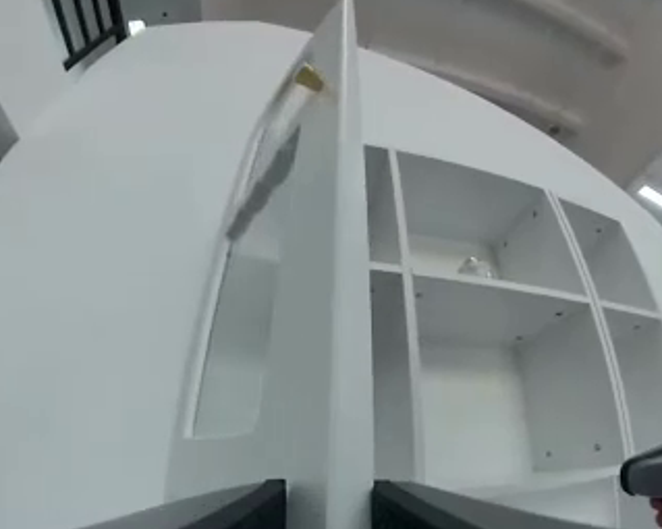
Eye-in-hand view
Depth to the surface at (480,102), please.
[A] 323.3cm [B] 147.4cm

B

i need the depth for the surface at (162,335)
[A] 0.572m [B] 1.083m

A

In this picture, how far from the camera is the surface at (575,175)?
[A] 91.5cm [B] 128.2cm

B

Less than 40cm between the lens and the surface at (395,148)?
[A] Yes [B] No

B

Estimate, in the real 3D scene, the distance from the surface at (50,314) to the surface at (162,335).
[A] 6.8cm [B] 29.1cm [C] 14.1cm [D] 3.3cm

B

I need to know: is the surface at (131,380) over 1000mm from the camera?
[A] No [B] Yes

A

